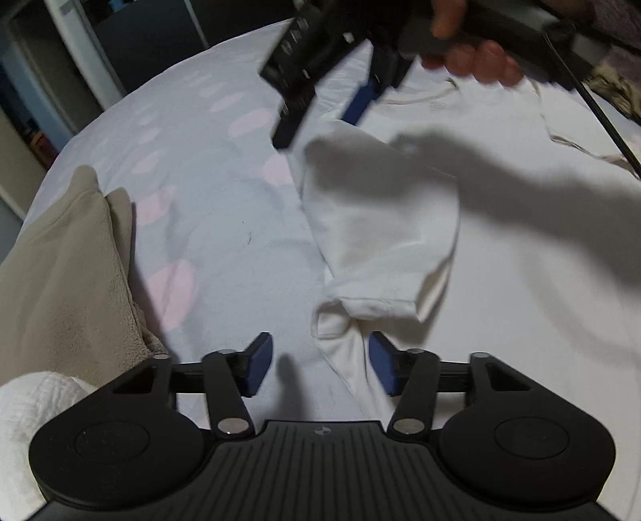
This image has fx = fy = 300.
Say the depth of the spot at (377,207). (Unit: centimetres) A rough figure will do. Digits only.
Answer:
21
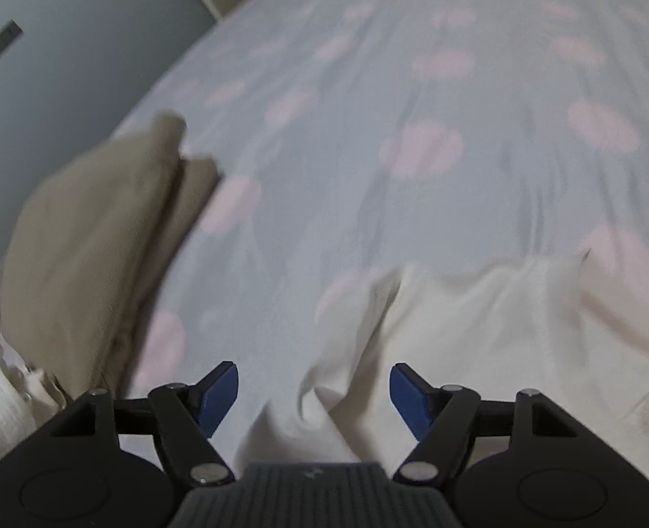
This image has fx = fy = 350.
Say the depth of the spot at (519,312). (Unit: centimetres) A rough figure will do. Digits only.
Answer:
17
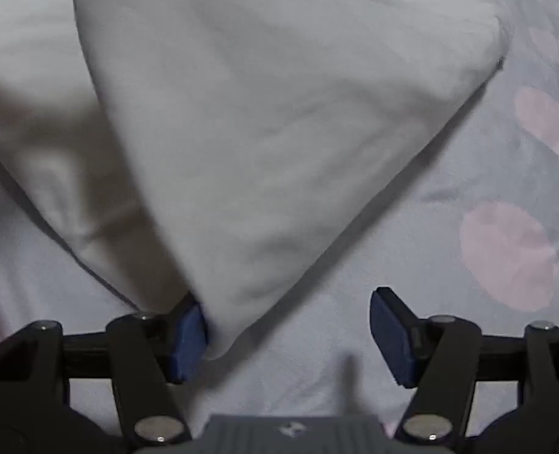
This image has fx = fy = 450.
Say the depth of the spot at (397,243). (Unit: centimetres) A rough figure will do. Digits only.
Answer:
22
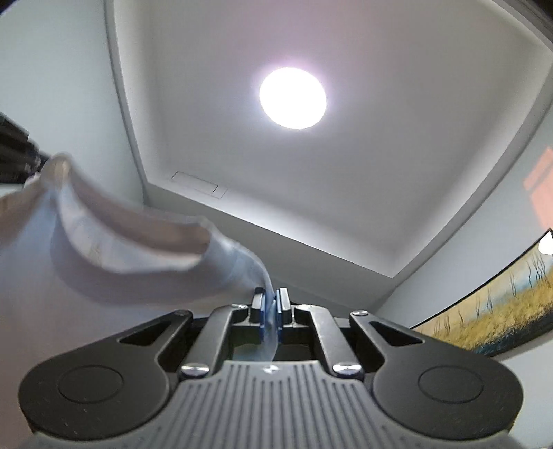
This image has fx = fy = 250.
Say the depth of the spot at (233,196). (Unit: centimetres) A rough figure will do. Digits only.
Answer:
246
